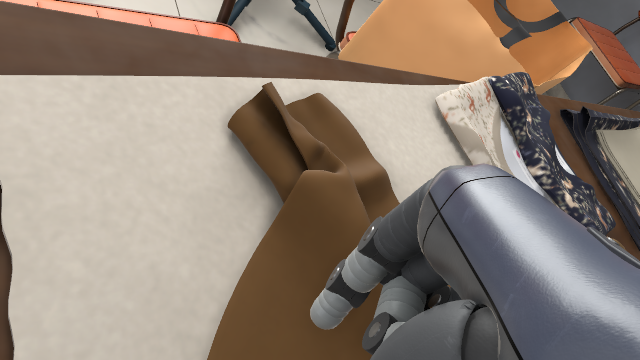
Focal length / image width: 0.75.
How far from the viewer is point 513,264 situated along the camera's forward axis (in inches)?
3.70

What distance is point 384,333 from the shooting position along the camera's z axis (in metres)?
0.158

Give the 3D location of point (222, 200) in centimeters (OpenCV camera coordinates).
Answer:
(-5.4, 1.1, 27.1)

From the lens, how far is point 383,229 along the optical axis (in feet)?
0.548

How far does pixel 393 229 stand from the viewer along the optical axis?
0.161 metres

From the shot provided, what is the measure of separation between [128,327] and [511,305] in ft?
0.579

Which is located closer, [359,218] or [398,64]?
[359,218]

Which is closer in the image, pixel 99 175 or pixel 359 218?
pixel 99 175

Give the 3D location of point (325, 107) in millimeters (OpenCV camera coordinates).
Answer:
(4, -52, 348)

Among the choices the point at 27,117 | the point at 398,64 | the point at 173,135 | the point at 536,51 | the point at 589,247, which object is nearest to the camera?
the point at 589,247

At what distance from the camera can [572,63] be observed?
3.097 feet

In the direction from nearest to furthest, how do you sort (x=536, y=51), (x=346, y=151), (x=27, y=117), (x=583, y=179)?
1. (x=27, y=117)
2. (x=346, y=151)
3. (x=583, y=179)
4. (x=536, y=51)

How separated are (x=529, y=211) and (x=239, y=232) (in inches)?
7.28

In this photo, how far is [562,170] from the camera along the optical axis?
1.725 ft

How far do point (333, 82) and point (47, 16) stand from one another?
7.81 inches

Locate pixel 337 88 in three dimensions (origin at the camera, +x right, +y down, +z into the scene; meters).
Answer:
(0.014, -0.072, 0.383)

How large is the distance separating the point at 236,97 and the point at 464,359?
0.255 meters

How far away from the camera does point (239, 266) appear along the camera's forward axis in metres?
0.257

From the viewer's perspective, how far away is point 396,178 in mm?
368

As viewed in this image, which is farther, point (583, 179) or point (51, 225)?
point (583, 179)

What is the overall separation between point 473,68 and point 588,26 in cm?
171.9

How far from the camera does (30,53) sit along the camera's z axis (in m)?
0.254

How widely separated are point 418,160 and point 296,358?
0.206 metres
